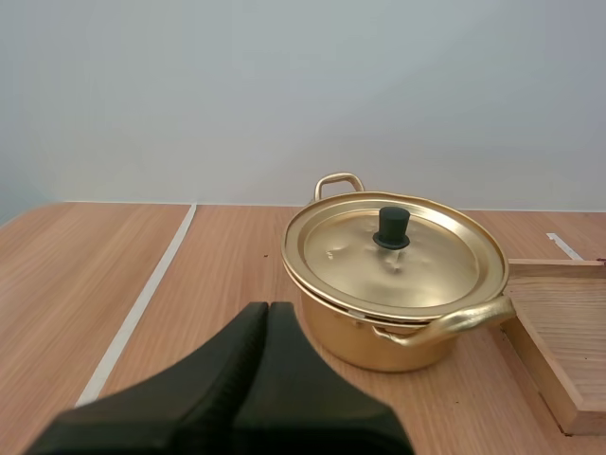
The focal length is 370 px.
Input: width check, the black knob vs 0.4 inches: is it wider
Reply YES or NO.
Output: YES
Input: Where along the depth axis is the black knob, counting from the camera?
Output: Looks like 11 inches.
